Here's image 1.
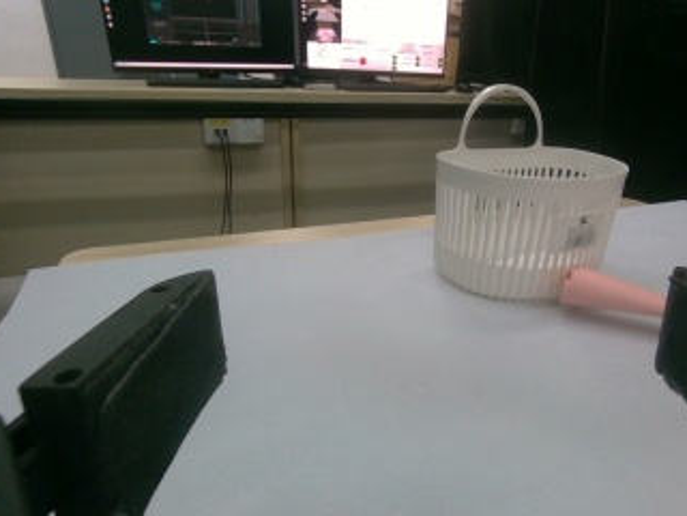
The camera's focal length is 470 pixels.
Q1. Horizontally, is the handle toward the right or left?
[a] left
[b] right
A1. b

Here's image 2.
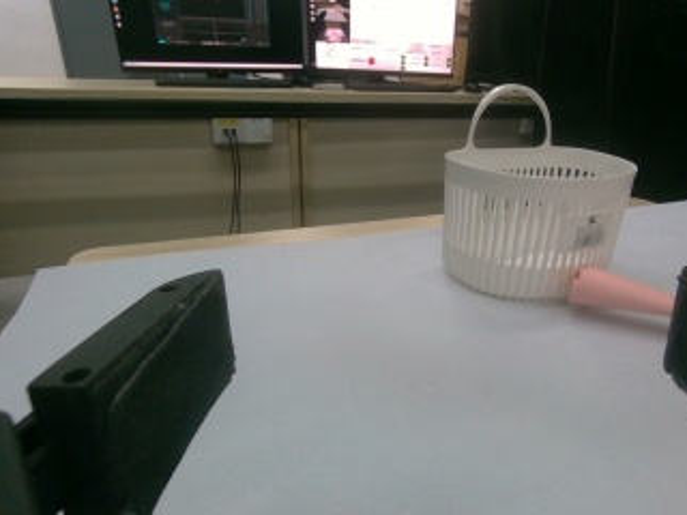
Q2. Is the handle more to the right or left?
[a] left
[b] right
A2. b

